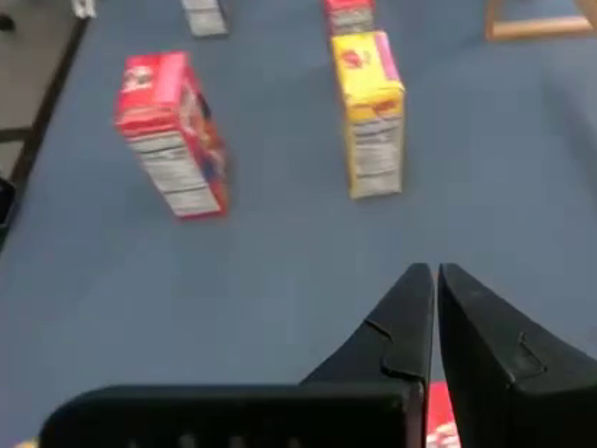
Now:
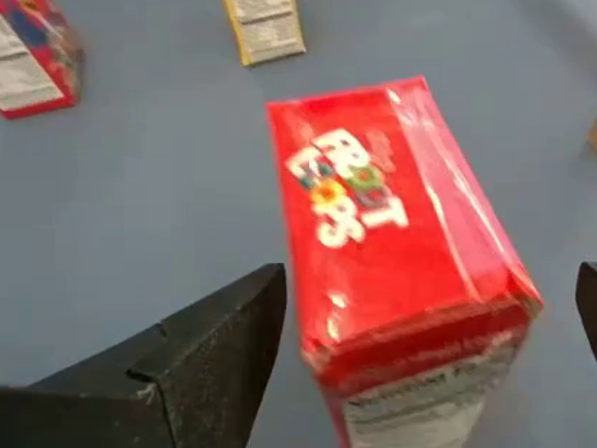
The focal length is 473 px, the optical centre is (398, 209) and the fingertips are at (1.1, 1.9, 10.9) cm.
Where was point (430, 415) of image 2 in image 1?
out of view
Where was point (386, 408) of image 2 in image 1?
out of view
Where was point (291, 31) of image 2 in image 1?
[393, 180]
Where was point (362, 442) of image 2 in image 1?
out of view
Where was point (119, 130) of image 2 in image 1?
[256, 241]
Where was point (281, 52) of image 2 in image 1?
[382, 193]
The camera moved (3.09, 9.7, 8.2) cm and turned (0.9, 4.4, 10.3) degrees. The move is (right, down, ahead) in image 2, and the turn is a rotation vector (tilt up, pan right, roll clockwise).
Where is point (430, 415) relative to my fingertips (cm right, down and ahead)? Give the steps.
Same point in image 1: out of view, so can't triangulate
Depth ~ 11.2 cm
Right of the camera = (x - centre x) * depth / focal length = (430 - 398) * 11.2 / 473 = 0.8 cm
Down from the camera = (y - centre y) * depth / focal length = (415 - 209) * 11.2 / 473 = 4.9 cm
Offset = (right, down, depth) - fingertips = (0.8, 4.9, 11.2) - (1.1, 1.9, 10.9) = (-0.3, 3.0, 0.3) cm
Between the fingers? no
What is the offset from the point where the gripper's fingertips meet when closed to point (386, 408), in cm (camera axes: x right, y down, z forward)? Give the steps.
Same point in image 1: out of view, so can't triangulate
Depth ~ 9.8 cm
Right of the camera = (x - centre x) * depth / focal length = (386 - 398) * 9.8 / 473 = -0.2 cm
Down from the camera = (y - centre y) * depth / focal length = (408 - 209) * 9.8 / 473 = 4.1 cm
Offset = (right, down, depth) - fingertips = (-0.2, 4.1, 9.8) - (1.1, 1.9, 10.9) = (-1.3, 2.2, -1.1) cm
Between the fingers? maybe
